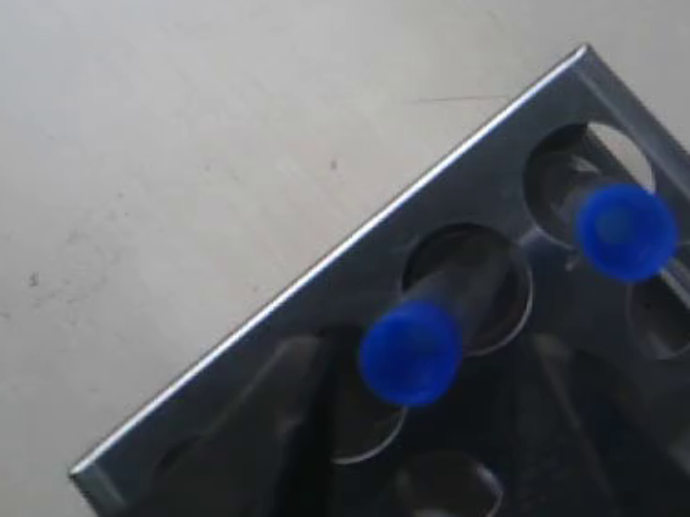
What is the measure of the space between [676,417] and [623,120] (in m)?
0.05

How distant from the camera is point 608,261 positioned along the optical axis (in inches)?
4.22

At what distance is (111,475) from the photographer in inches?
5.79

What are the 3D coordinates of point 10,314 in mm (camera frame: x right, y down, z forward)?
(-83, 13, 240)

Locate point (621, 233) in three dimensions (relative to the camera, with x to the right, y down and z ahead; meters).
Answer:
(0.033, -0.003, 0.106)

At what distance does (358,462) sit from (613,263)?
0.185 ft

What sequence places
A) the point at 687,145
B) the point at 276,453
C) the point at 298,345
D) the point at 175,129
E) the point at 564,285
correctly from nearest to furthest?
1. the point at 276,453
2. the point at 298,345
3. the point at 564,285
4. the point at 687,145
5. the point at 175,129

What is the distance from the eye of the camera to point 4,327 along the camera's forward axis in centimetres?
24.0

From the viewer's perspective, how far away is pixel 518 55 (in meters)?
0.22

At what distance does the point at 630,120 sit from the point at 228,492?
89 millimetres

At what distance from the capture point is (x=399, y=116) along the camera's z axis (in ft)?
0.74

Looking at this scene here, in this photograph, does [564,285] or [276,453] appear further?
[564,285]

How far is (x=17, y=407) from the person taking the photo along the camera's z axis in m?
0.24

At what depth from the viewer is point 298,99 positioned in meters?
0.23

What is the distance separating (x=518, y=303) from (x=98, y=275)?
0.13 metres

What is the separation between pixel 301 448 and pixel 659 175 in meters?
0.08

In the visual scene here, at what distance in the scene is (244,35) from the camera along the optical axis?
0.23 meters

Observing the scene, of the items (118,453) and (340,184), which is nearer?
(118,453)

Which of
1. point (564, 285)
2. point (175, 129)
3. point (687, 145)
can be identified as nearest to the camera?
point (564, 285)

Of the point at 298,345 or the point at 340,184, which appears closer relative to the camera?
the point at 298,345

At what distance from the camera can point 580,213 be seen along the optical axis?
0.11 metres

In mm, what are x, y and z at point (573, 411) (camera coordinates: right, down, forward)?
(24, 16, 95)

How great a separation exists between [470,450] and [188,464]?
0.07 m
